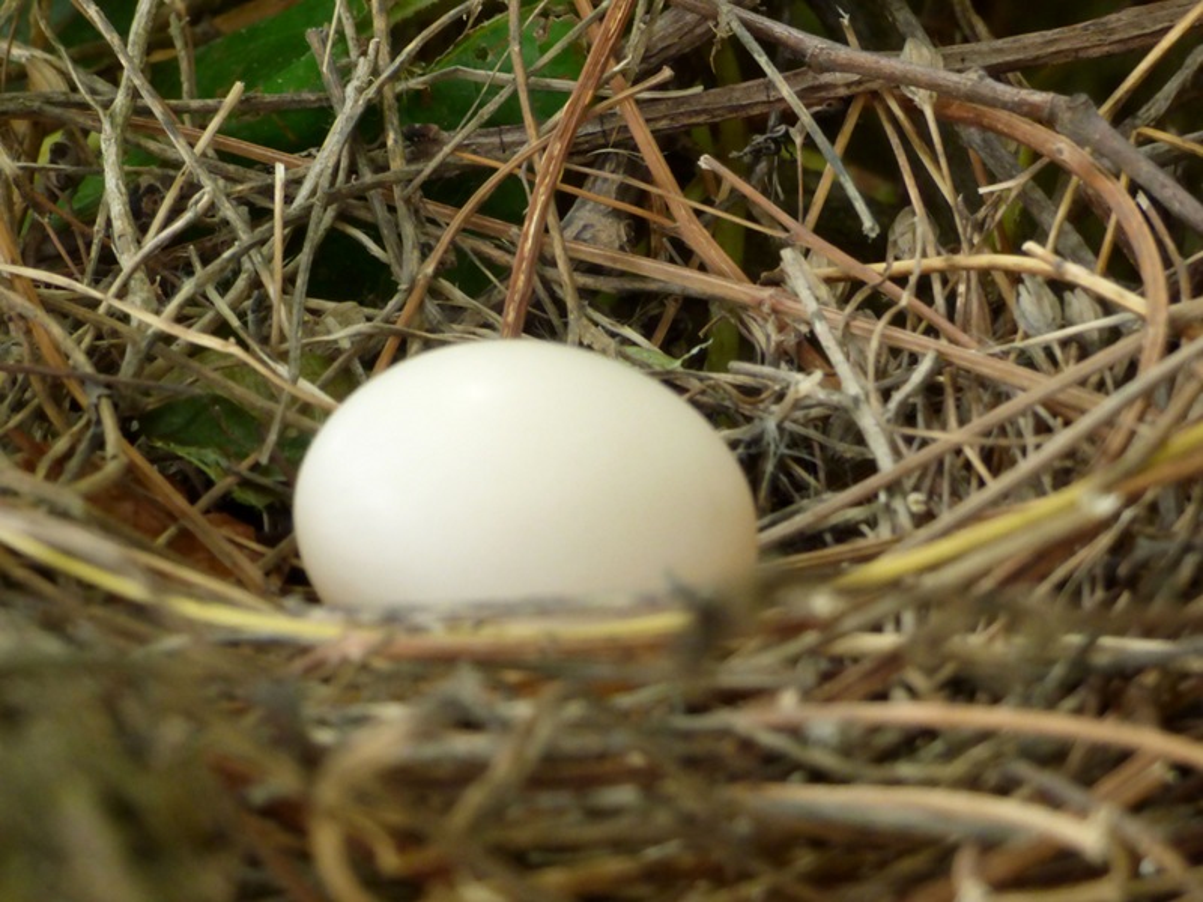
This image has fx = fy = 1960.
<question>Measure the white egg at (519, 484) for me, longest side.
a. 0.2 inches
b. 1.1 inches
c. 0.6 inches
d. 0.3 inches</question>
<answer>b</answer>
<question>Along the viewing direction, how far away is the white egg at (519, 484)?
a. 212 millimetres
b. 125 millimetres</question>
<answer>b</answer>
